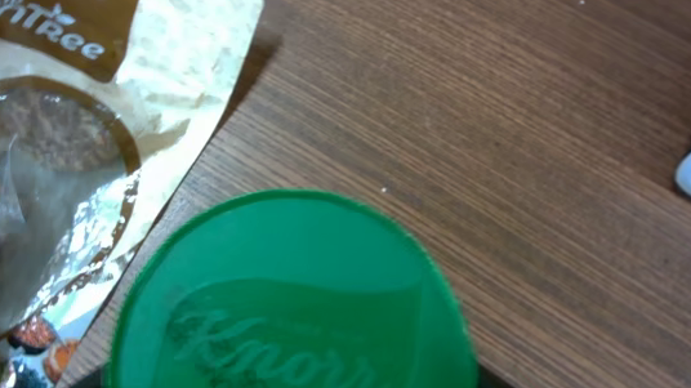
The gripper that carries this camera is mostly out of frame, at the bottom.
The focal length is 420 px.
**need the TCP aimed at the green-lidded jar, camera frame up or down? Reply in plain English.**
Up, toward the green-lidded jar.

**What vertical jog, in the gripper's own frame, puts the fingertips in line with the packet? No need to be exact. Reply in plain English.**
It's 0.05 metres up.

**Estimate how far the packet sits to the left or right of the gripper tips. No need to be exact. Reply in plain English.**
From here, 0.09 metres left.

